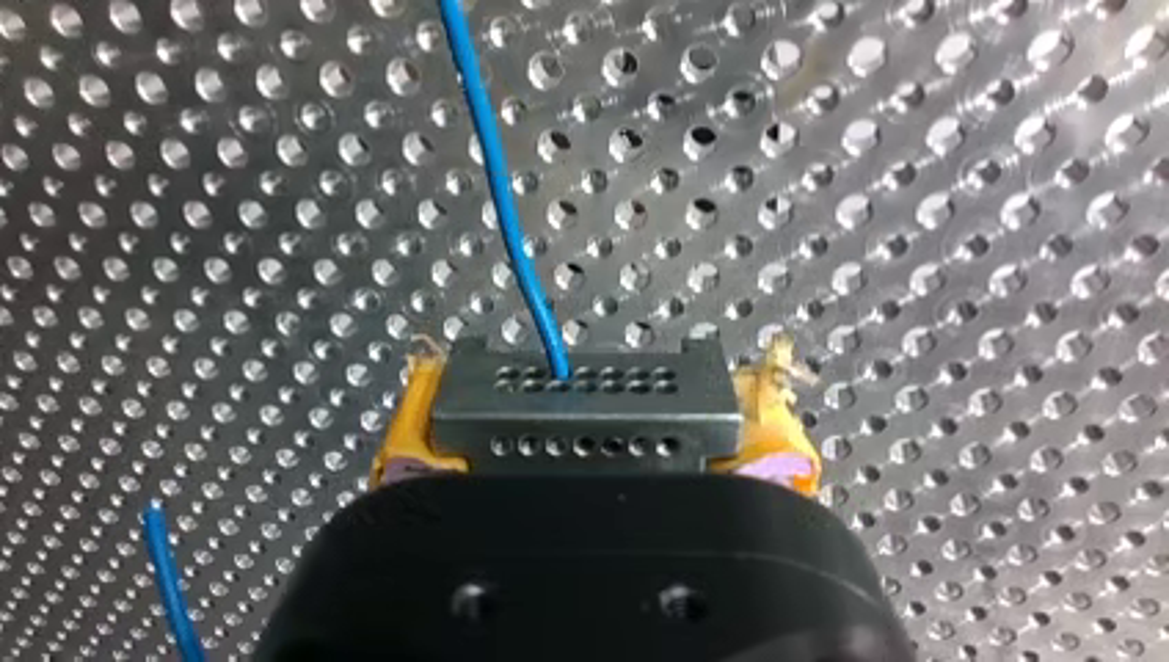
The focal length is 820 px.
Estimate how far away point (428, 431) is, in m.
0.12
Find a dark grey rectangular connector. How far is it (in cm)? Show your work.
Pixel: (643, 415)
Endpoints: (434, 406), (737, 406)
Size in the image = 737 - 434 = 303 px
Physical size ≈ 4.3 cm
Distance = focal length × physical size / size in the image = 820 × 4.3 / 303 = 11.6 cm
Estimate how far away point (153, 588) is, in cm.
39.0
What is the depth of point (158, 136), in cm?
25.3
